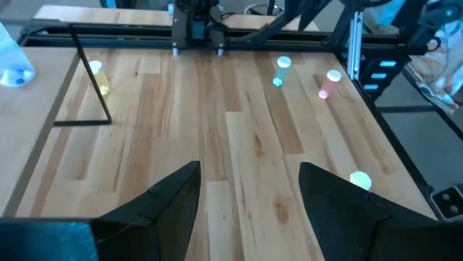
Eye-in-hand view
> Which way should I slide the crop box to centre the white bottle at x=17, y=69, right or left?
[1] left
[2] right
1
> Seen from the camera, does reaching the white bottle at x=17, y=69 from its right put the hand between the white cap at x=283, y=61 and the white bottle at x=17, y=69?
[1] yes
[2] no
1
